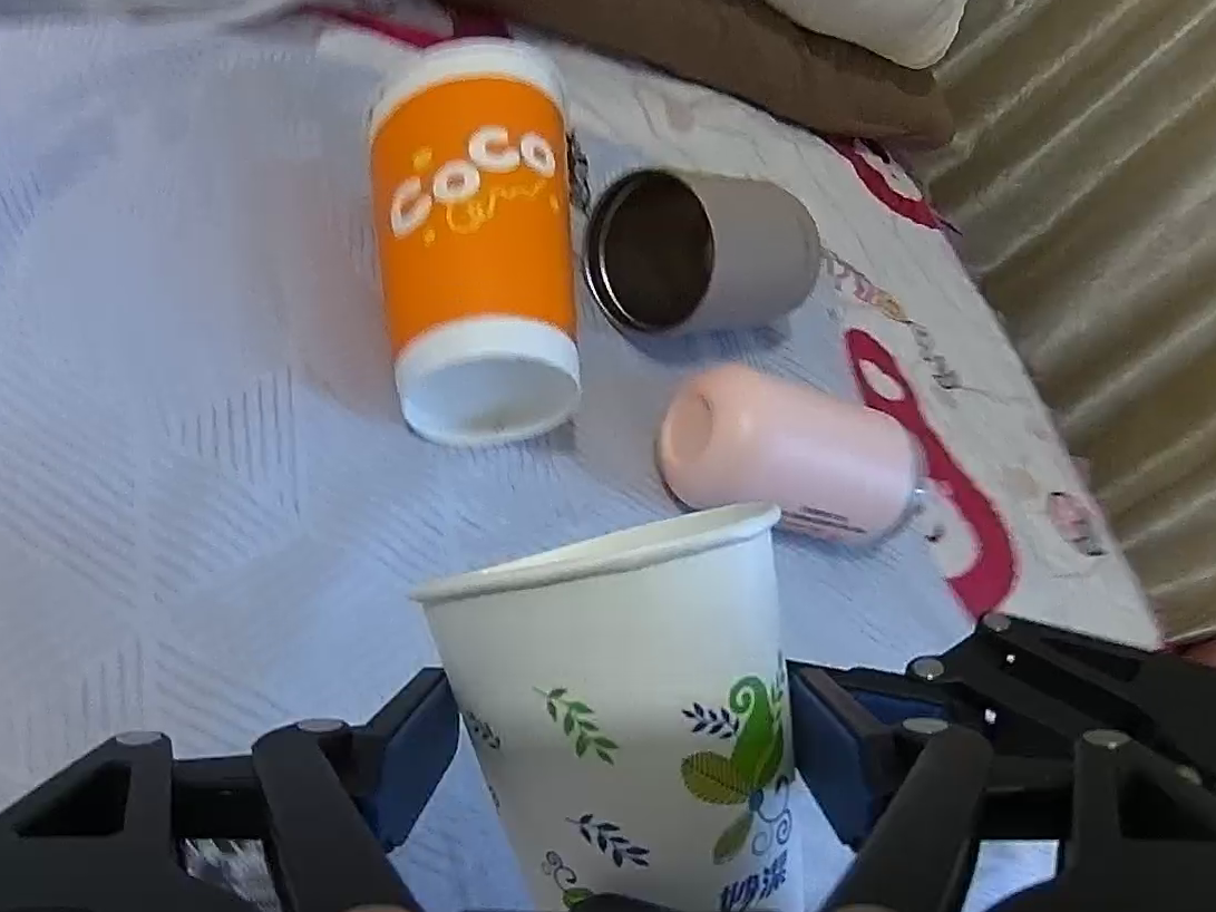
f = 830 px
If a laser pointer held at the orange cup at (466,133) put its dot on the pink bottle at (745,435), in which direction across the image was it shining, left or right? right
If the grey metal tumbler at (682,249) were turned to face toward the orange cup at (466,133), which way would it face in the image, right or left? left
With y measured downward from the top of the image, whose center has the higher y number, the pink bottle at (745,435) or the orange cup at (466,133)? the pink bottle
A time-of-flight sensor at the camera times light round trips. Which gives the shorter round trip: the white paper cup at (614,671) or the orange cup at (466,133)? the white paper cup
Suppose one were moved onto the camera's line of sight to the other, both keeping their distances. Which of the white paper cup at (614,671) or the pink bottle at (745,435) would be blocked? the pink bottle
